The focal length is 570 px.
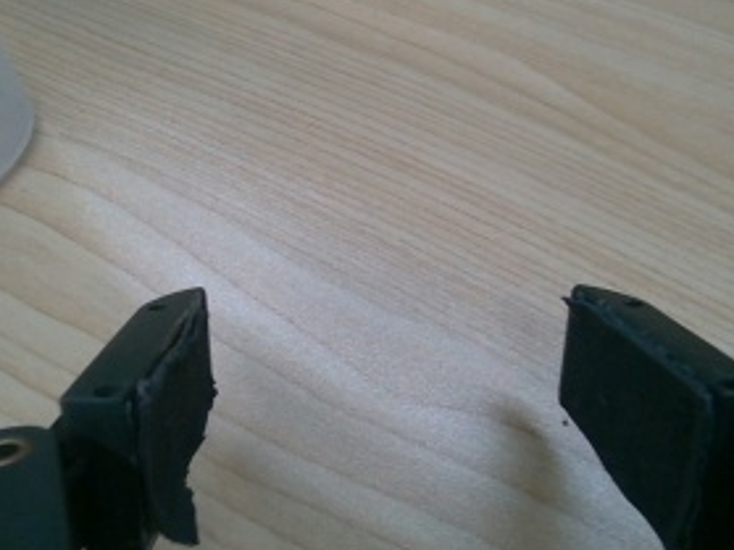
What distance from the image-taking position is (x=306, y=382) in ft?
0.384

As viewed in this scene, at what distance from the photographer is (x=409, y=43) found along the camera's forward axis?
7.09 inches

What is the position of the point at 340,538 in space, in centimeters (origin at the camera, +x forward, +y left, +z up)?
(10.1, 0.5, -4.7)

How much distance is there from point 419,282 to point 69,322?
7.8 centimetres

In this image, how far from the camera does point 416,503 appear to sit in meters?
0.105

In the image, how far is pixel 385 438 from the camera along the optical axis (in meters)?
0.111

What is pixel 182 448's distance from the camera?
0.076 metres

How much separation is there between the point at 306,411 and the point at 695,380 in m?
0.070

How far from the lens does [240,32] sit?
18.1 cm

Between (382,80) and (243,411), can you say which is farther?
(382,80)

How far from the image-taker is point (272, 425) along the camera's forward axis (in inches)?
4.40

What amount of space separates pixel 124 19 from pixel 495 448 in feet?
0.568

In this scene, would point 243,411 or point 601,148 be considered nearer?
point 243,411

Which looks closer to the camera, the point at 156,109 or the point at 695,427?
the point at 695,427

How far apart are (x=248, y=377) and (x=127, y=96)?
9.8 cm

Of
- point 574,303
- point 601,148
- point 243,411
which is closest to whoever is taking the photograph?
point 574,303

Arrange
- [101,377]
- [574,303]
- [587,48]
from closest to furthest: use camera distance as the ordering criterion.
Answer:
[101,377]
[574,303]
[587,48]

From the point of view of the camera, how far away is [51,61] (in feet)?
0.563

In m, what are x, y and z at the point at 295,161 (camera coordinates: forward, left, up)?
(0.151, 0.019, 0.030)

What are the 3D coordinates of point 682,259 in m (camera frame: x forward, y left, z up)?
(0.138, -0.074, 0.004)

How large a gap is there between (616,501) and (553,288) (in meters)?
0.046

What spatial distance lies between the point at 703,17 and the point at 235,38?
15.1cm

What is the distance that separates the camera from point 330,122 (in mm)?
160
